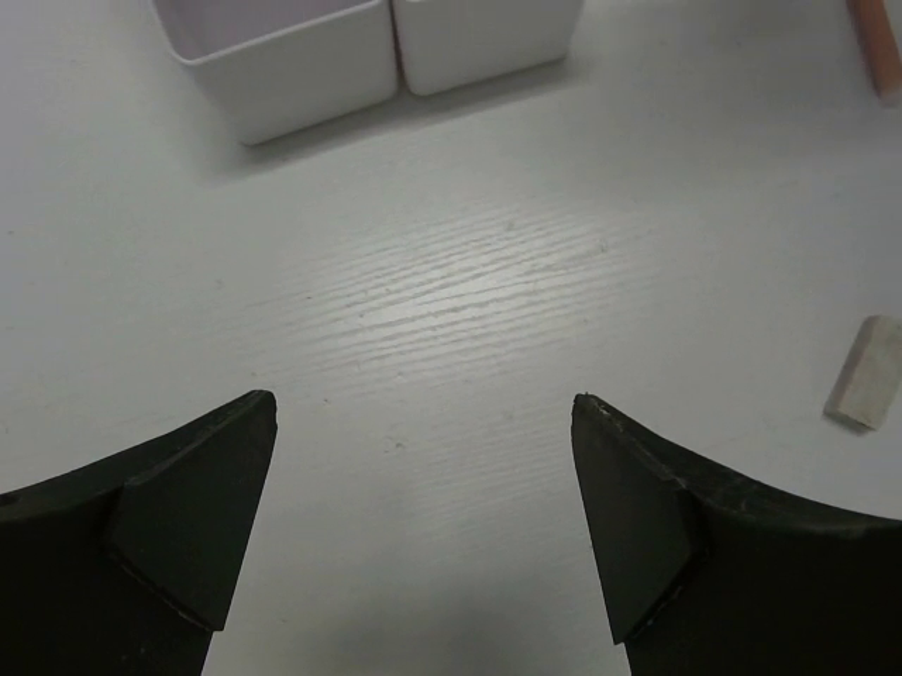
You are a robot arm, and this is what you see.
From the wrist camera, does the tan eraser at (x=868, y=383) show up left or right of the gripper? Right
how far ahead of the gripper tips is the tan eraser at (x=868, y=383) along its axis 6.7 centimetres
